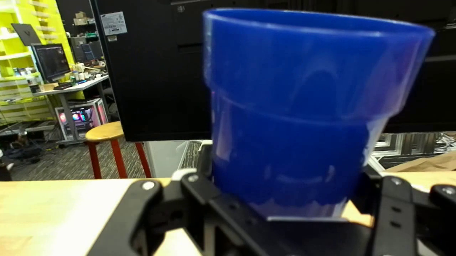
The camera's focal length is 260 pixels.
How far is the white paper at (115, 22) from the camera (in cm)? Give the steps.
Actual size ≈ 9.3 cm
Edge pixels: (102, 25), (125, 21)
Apparent size = √((125 − 102)² + (25 − 21)²) = 23 px
Depth = focal length × actual size ÷ apparent size = 260 × 9.3 ÷ 23 = 105.1 cm
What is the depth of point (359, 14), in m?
0.853
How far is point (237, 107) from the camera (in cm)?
9.8
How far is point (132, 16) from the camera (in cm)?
96.7
